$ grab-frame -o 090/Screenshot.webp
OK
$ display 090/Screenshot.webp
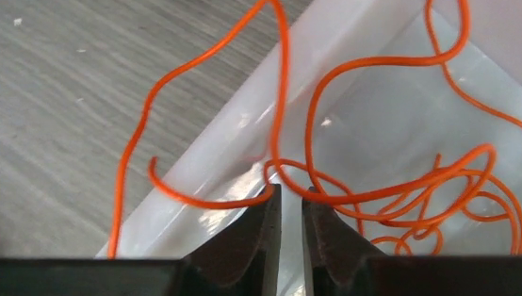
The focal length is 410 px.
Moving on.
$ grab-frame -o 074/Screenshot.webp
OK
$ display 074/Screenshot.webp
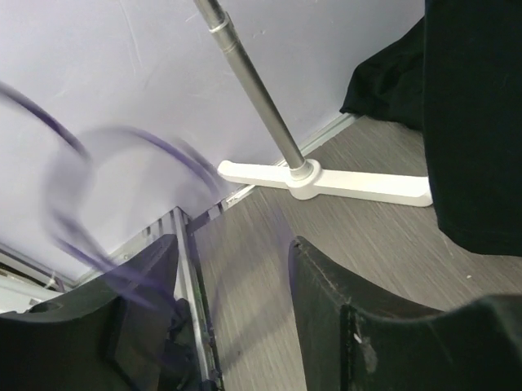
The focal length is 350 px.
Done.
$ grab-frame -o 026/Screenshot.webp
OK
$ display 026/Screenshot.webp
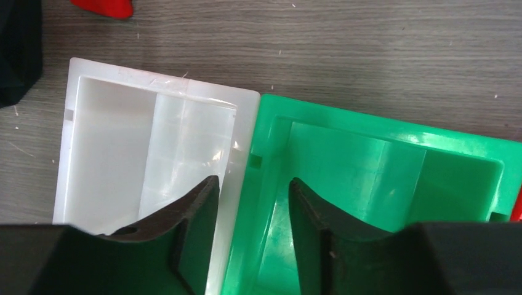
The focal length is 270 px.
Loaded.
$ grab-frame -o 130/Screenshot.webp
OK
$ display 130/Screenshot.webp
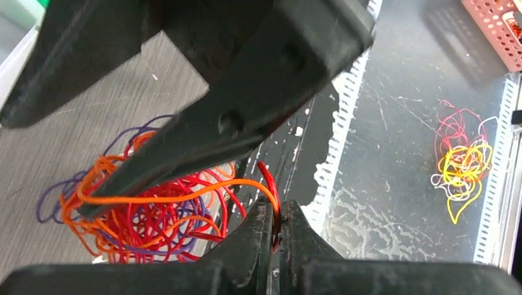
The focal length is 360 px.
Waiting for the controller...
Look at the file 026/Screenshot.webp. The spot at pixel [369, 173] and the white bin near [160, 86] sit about 15.0 centimeters from each other.
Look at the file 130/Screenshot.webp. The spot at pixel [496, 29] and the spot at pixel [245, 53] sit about 69.5 centimeters from each other.
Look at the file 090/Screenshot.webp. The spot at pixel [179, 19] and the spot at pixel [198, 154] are 10.4 centimeters apart.
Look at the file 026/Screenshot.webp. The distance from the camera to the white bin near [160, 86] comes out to 12.9 centimeters.
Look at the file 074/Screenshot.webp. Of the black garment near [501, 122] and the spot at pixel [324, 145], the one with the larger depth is the spot at pixel [324, 145].
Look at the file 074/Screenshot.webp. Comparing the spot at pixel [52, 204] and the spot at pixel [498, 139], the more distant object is the spot at pixel [52, 204].
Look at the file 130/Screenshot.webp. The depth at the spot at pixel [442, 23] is 59.7 centimeters.
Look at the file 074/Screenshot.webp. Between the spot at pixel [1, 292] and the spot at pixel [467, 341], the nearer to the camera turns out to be the spot at pixel [467, 341].
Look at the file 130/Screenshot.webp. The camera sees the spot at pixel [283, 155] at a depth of 44.3 centimeters.
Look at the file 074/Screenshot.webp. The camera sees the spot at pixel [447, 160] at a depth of 20.8 centimeters.
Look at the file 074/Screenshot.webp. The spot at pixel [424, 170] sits 44.2 centimeters from the camera.
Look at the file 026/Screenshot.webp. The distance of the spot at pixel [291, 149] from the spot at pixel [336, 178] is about 4.0 centimeters.
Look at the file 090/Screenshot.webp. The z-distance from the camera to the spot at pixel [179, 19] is 17.8 centimeters.
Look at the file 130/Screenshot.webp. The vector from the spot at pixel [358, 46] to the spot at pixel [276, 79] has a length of 2.4 centimeters.
